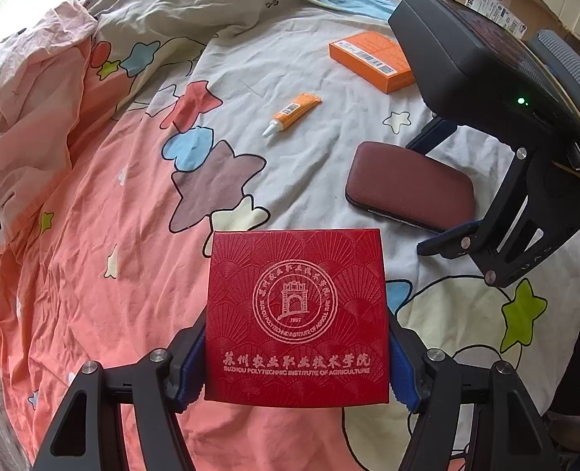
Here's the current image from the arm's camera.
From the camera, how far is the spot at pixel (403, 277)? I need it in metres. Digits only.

0.164

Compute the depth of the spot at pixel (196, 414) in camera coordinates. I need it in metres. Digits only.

0.140

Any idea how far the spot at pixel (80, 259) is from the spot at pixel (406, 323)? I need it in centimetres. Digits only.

30.0

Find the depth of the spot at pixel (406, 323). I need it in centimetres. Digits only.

15.6

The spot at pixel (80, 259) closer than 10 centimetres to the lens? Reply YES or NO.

NO.

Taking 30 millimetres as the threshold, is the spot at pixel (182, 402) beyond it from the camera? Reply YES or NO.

YES.

